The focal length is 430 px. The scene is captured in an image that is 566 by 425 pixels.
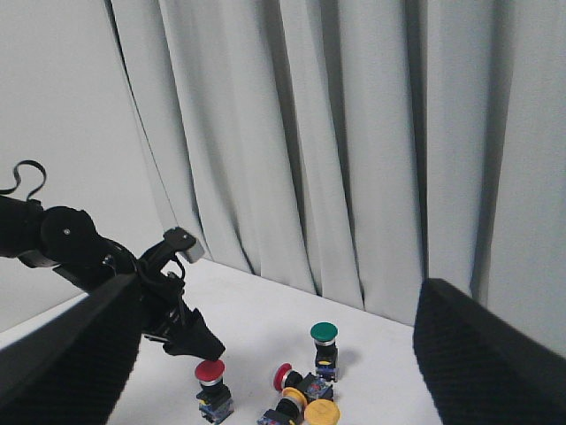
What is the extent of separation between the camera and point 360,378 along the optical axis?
62.7 centimetres

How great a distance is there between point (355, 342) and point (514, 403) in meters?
0.659

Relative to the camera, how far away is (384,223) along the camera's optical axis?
0.657m

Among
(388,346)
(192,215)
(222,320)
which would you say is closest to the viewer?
(388,346)

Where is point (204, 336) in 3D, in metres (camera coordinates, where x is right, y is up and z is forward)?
(-0.090, -0.161, 0.525)

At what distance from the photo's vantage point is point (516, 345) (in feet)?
0.264

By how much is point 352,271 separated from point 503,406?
686 mm

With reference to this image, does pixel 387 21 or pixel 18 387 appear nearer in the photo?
pixel 18 387

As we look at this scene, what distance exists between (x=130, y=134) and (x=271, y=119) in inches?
16.95

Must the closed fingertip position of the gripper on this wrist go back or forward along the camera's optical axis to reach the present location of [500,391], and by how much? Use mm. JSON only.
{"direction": "back", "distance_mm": 36}

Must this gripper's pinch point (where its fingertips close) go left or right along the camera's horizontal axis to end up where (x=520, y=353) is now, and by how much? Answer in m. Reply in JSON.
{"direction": "right", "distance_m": 0.039}

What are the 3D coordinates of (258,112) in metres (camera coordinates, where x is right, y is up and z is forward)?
(-0.037, 0.153, 0.748)

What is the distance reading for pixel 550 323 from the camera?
55.3cm

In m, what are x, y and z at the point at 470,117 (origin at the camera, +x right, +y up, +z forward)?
(0.232, 0.103, 0.532)

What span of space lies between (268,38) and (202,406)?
0.562m

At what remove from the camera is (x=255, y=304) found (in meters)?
0.843

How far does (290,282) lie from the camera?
2.886 ft

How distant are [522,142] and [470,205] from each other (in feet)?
0.351

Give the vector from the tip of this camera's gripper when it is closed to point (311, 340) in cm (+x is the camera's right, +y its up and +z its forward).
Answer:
(4.9, -19.5, 60.2)

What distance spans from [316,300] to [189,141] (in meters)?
0.408

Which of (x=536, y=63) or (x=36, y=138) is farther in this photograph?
(x=36, y=138)

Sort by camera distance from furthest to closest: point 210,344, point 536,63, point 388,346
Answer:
point 388,346
point 210,344
point 536,63

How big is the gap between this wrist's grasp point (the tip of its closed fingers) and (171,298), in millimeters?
387

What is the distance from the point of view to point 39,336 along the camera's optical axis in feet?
0.269

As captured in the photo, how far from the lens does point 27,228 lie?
0.388 metres

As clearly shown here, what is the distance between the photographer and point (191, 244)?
1.575ft

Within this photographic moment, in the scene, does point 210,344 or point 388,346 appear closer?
point 210,344
